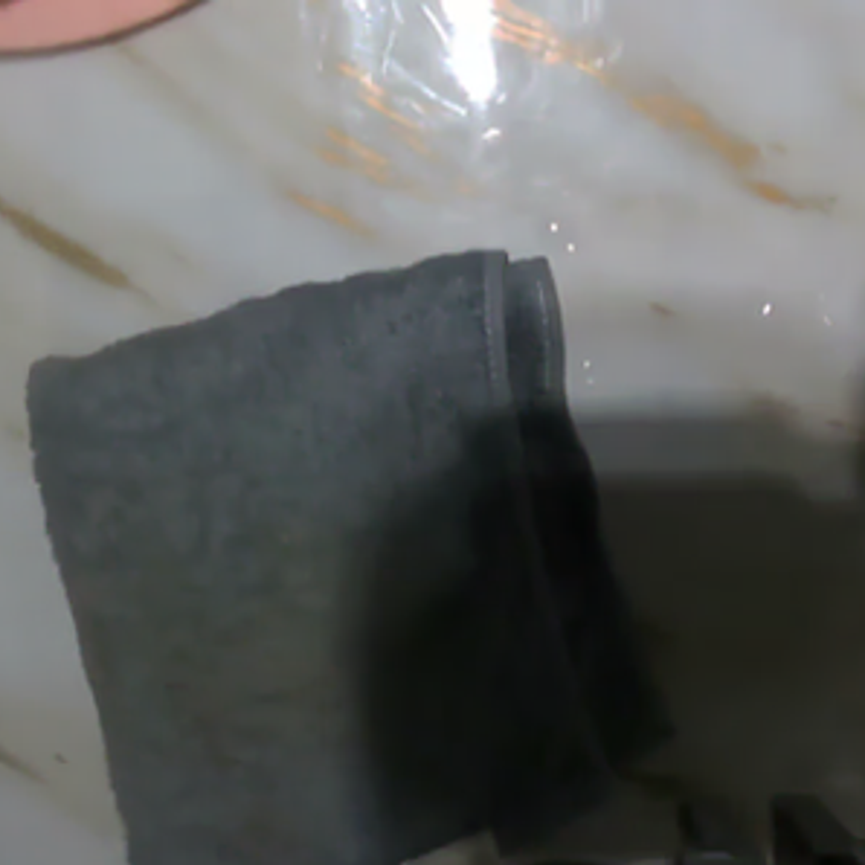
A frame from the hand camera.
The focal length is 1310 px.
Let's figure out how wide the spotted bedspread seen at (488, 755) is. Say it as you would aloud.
not in frame

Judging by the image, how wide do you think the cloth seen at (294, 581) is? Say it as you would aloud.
one hundred sixty-two millimetres

